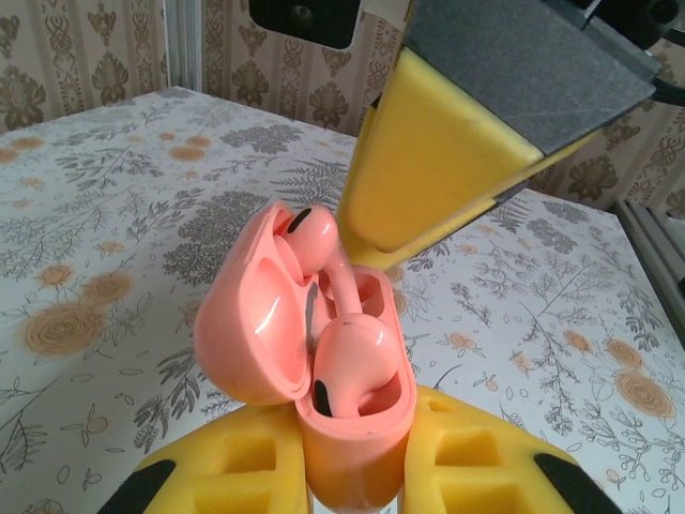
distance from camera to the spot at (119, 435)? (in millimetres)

211mm

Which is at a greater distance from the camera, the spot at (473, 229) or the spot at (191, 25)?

The spot at (191, 25)

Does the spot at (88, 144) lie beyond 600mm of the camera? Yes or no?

No

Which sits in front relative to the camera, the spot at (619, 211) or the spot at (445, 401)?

The spot at (445, 401)

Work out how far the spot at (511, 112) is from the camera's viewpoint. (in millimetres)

81mm

